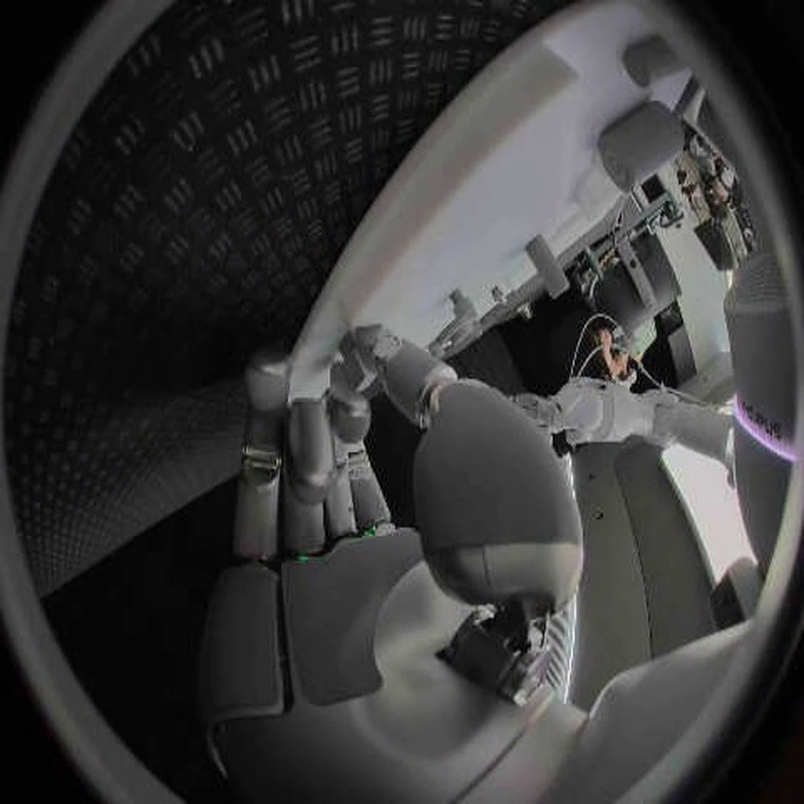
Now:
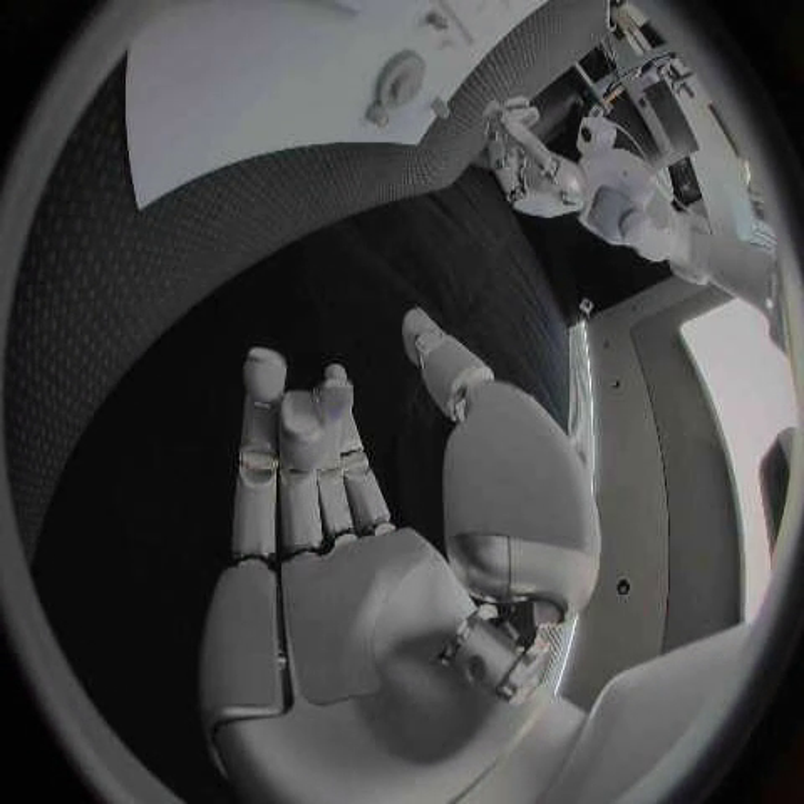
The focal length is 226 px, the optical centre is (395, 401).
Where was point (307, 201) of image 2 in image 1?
[363, 392]
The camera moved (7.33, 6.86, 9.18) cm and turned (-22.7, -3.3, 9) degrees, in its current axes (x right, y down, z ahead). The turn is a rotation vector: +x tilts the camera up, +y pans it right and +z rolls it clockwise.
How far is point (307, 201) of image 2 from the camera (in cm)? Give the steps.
Match in image 1: (363, 392)
Lens distortion: too large to triangulate
Depth by eye ≈ 24.2 cm
